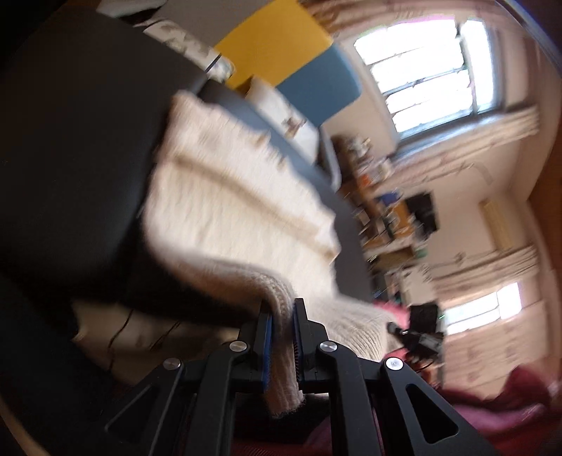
is the spot at column 407, row 297 closer than 1 m to the camera
[A] No
[B] Yes
Answer:
[A] No
What is the depth value of the spot at column 132, row 170?
[A] 0.78 m
[B] 0.51 m
[C] 0.22 m
[D] 0.33 m
Answer:
[C] 0.22 m
Order the spot at column 357, row 377 and the spot at column 411, row 246 by distance to the camera: which is closest?
[A] the spot at column 411, row 246
[B] the spot at column 357, row 377
Answer:
[B] the spot at column 357, row 377
closer to camera: the spot at column 442, row 185 or the spot at column 266, row 361?
[A] the spot at column 442, row 185
[B] the spot at column 266, row 361
Answer:
[B] the spot at column 266, row 361
The spot at column 362, row 211 — depth?
[A] 4.14 m
[B] 2.63 m
[C] 1.68 m
Answer:
[C] 1.68 m
Measure the straight-line distance from the spot at column 411, row 246 to the spot at column 266, row 361.
[A] 12.54 m
[B] 6.04 m
[C] 2.91 m
[D] 1.40 m
Answer:
[C] 2.91 m
